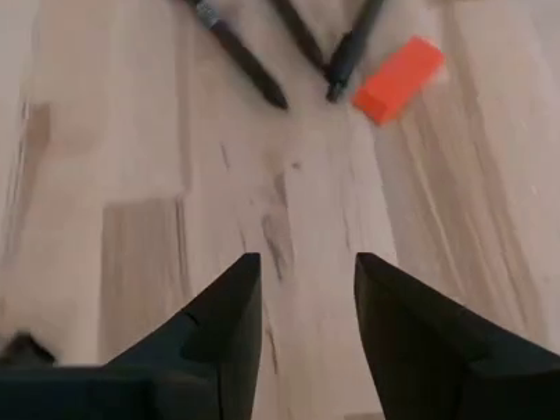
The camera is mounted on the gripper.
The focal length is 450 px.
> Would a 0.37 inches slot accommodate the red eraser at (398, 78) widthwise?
No.
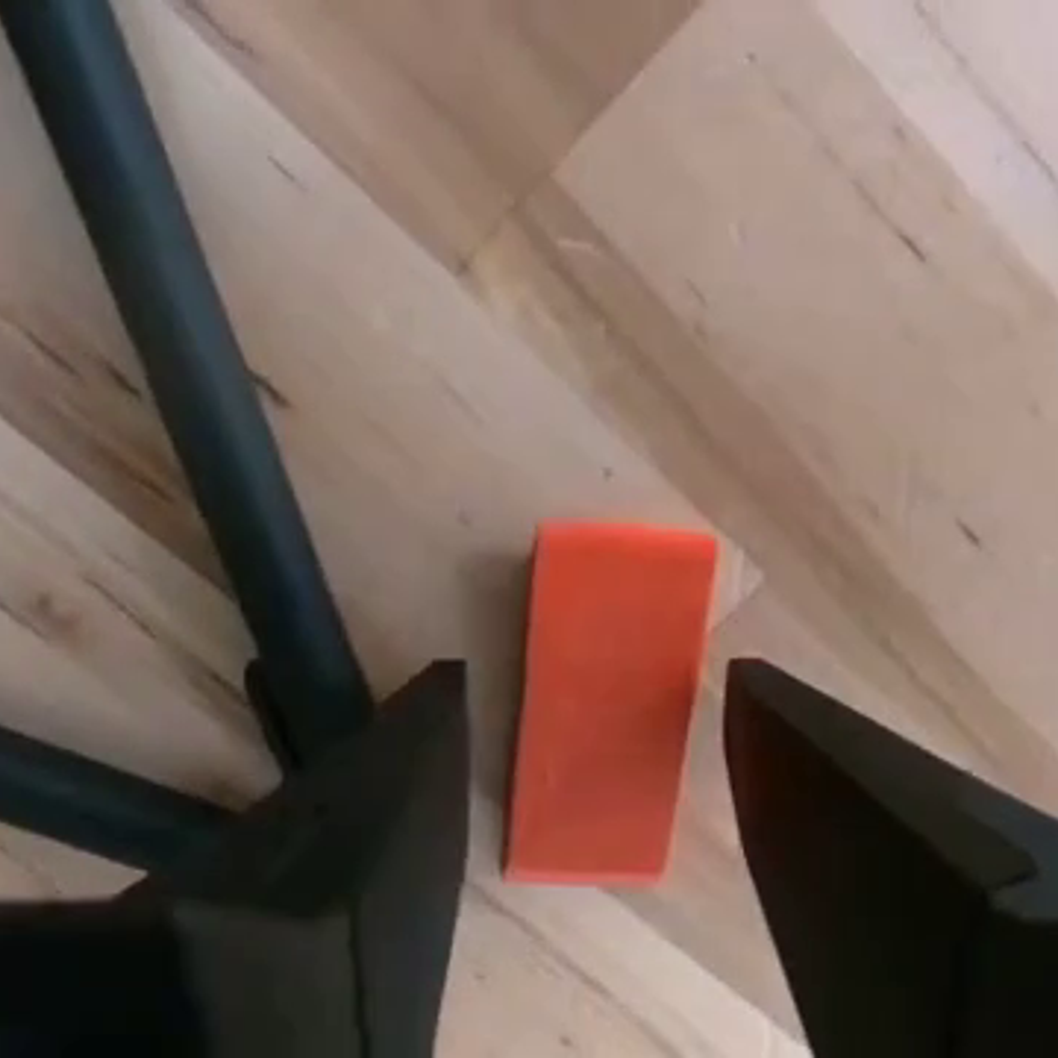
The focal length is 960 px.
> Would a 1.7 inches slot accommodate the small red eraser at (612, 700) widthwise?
Yes.
